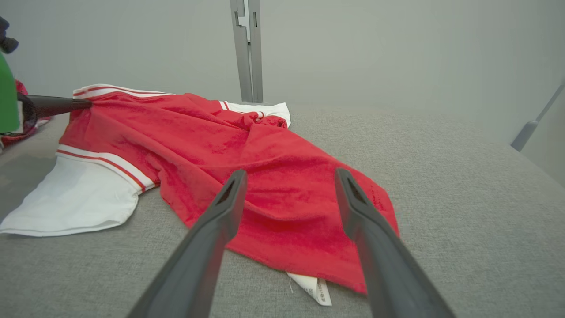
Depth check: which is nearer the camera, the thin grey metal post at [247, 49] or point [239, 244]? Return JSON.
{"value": "point [239, 244]"}

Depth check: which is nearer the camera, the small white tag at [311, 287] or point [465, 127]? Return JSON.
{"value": "small white tag at [311, 287]"}

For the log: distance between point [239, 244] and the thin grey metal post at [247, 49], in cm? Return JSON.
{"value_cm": 61.6}

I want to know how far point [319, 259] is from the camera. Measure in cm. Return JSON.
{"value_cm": 18.0}

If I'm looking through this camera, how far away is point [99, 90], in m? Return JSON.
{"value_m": 0.292}

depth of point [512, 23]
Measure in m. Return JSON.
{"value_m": 0.552}

